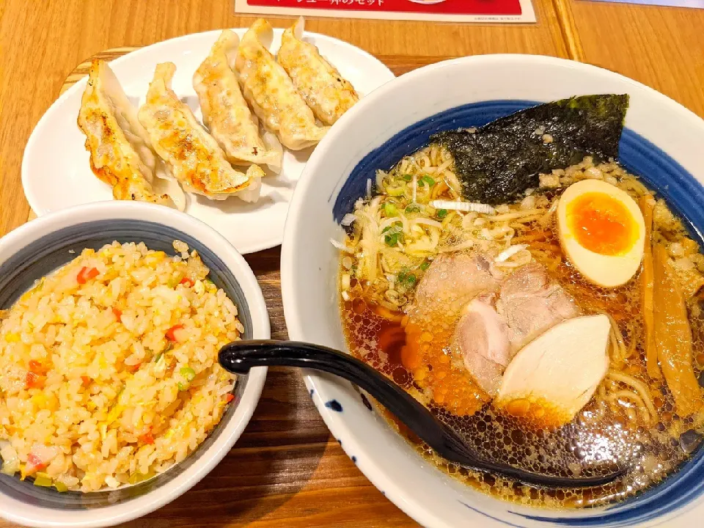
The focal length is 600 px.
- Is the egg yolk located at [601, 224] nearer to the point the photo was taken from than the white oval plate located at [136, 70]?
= yes
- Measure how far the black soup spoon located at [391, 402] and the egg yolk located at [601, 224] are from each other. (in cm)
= 14.5
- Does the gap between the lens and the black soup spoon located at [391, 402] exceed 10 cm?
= yes
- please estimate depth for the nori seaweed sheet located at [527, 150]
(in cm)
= 29.7
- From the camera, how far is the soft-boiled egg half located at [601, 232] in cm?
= 28.8
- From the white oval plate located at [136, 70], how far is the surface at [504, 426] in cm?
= 30.1
